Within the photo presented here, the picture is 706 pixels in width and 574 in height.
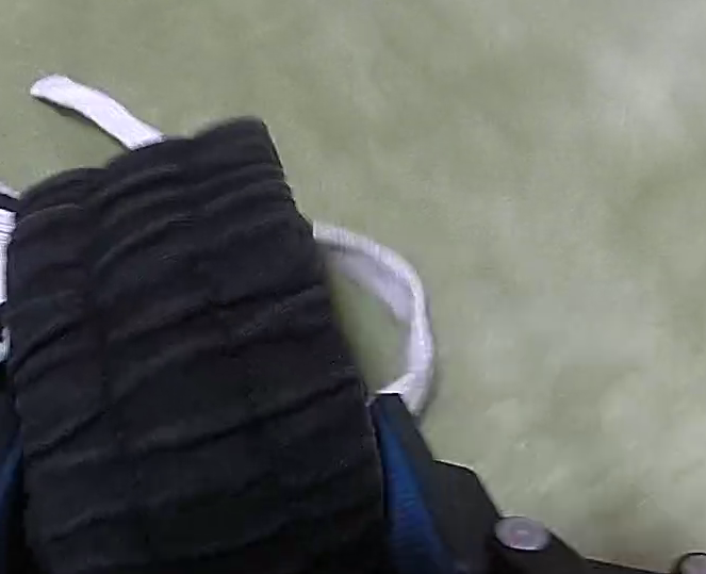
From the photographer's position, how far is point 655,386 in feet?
0.501

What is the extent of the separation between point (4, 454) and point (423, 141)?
5.84 inches

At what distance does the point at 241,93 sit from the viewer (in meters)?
0.208

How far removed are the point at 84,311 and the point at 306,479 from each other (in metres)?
0.039

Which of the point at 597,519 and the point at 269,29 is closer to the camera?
the point at 597,519

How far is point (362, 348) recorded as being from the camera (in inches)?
6.27

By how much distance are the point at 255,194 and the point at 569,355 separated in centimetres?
9.4

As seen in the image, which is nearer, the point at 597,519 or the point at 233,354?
the point at 233,354

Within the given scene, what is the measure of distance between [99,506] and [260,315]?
0.035 meters

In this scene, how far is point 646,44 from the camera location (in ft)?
0.726

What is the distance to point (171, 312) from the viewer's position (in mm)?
88

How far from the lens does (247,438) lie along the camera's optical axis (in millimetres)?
85

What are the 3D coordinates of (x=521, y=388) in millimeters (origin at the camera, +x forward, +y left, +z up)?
(154, -41, -24)

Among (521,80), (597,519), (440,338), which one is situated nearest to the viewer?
(597,519)

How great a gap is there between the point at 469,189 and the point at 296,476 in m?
0.119

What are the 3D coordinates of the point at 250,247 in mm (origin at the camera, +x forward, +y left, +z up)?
(98, 15, 6)

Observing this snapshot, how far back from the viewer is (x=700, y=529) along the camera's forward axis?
0.441 ft

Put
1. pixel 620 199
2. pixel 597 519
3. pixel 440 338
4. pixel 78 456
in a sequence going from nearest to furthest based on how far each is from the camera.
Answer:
pixel 78 456, pixel 597 519, pixel 440 338, pixel 620 199

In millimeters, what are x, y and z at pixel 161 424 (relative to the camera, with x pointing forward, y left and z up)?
(82, 24, -18)

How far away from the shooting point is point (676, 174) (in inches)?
7.37

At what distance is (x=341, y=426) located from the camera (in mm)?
91

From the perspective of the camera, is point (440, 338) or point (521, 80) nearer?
point (440, 338)

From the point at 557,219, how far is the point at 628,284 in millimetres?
28
